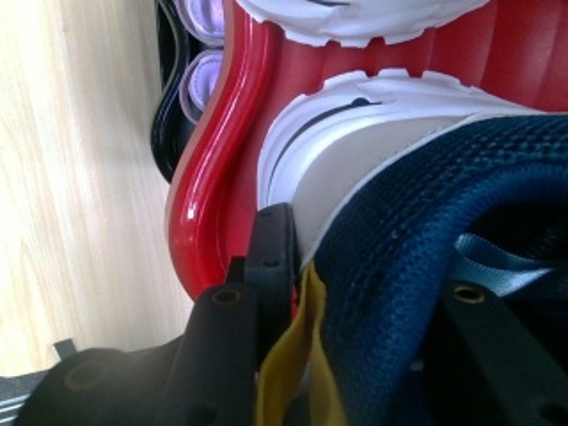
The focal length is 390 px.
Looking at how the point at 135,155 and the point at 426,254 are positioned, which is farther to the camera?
the point at 135,155

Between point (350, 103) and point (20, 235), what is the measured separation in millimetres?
439

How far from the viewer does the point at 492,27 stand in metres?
0.123

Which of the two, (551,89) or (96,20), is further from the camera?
(96,20)

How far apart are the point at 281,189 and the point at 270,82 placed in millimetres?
41

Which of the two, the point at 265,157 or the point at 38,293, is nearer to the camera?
the point at 265,157

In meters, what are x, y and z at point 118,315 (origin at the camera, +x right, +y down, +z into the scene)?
(-0.212, 0.130, 0.494)

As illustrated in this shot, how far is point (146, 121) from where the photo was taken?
42.6 centimetres

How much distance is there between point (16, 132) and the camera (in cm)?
39.2

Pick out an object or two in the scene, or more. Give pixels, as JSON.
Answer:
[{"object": "navy heel collar", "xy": [446, 167]}]

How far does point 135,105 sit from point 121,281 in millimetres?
214

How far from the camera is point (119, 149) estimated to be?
42.7 cm

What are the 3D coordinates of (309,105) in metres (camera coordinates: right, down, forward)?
(0.008, -0.034, 0.123)

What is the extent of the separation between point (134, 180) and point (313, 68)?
0.370 meters

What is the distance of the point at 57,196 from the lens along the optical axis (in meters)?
0.423

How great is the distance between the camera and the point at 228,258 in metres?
0.166

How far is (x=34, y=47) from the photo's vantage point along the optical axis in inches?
14.66

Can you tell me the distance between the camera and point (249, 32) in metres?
0.130
